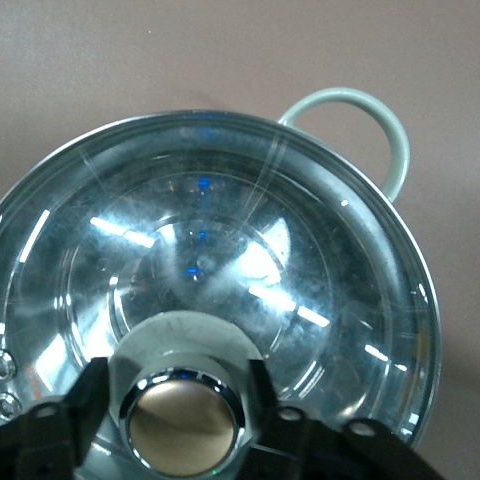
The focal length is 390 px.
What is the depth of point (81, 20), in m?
0.299
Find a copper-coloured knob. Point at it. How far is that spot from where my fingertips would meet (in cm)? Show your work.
Where the fingertips would meet: pixel (177, 390), depth ≈ 16.4 cm
Copper-coloured knob: pixel (181, 425), depth ≈ 13.7 cm
Ahead = object depth − fingertip depth = 13.7 − 16.4 = -2.7 cm
Right of the fingertips ≈ 0.3 cm
Down from the fingertips ≈ 0.2 cm
Straight-line distance = √(ahead² + right² + down²) = √((-2.7)² + 0.3² + 0.2²) = 2.7 cm
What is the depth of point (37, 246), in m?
0.199
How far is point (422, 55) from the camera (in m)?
0.298
